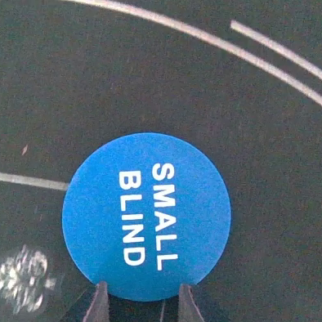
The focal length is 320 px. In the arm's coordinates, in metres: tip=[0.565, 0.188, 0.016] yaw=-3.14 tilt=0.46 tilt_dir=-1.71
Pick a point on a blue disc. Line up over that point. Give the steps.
Blue disc: at (146, 216)
Where the gripper would land: (143, 300)
Error right in the picture ~ 0.000 m
Error up in the picture ~ 0.026 m
Picture right, in the arm's axes = (cos(yaw), sin(yaw)) = (cos(-3.14), sin(-3.14)) = (-1.000, -0.002)
Picture up, in the arm's axes = (-sin(yaw), cos(yaw)) = (0.002, -1.000)
Move = error right * picture right + error up * picture up = 0.000 * (-1.000, -0.002) + 0.026 * (0.002, -1.000) = (0.000, -0.026) m
Goal = tip + move = (0.565, 0.188) + (0.000, -0.026) = (0.565, 0.162) m
Length of the move = sqrt(0.000**2 + (-0.026)**2) = 0.026 m
Already lined up (within 0.02 m)? 0.026 >= 0.02, so no
